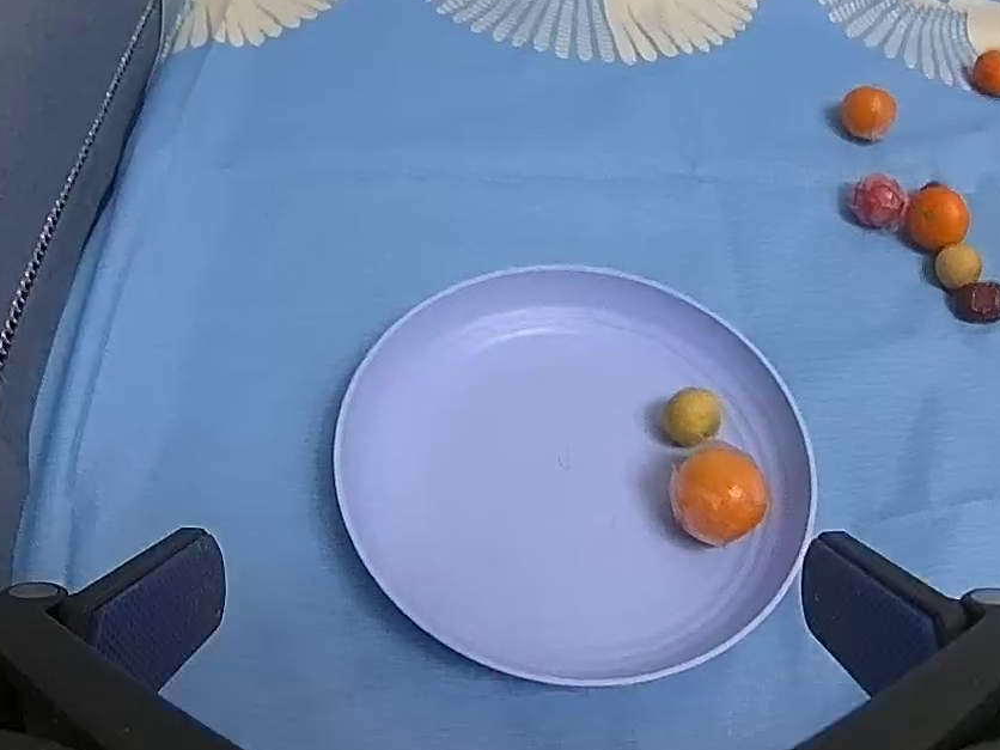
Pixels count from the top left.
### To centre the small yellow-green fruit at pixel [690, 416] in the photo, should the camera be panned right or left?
right

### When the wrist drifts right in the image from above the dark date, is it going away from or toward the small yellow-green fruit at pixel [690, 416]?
away from

